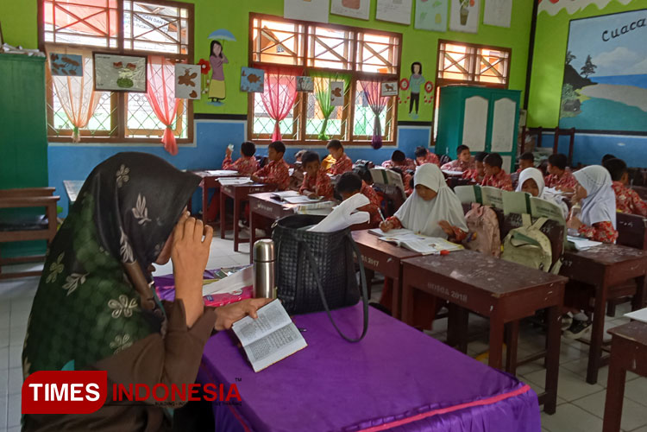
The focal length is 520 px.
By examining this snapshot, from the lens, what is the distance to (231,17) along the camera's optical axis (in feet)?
22.1

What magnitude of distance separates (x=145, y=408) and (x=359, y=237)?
6.55 ft

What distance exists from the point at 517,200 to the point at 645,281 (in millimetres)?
810

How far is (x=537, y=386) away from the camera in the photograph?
2625mm

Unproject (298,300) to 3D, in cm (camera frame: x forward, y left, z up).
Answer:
(167, 8, -27)

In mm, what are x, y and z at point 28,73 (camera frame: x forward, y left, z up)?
(4625, 2646, 1271)

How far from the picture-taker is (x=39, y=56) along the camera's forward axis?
462cm

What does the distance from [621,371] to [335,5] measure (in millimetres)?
6815

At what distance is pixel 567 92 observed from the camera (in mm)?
9234

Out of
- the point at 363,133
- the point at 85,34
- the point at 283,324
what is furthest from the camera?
the point at 363,133

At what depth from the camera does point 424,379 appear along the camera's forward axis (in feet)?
4.25

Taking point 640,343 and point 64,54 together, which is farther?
point 64,54

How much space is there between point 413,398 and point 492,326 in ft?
3.27

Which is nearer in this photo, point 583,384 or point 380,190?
point 583,384

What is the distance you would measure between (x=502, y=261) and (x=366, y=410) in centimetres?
157

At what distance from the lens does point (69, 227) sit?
1113mm

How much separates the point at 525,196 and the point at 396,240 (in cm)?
79

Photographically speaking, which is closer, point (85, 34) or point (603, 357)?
point (603, 357)

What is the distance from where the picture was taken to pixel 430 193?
3.24 metres

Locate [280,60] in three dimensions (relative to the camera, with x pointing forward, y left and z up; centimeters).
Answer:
(721, 60, 217)

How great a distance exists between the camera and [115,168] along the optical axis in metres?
1.13

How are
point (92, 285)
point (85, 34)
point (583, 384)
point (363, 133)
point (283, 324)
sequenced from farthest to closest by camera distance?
point (363, 133)
point (85, 34)
point (583, 384)
point (283, 324)
point (92, 285)

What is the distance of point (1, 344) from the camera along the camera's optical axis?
3.00 metres
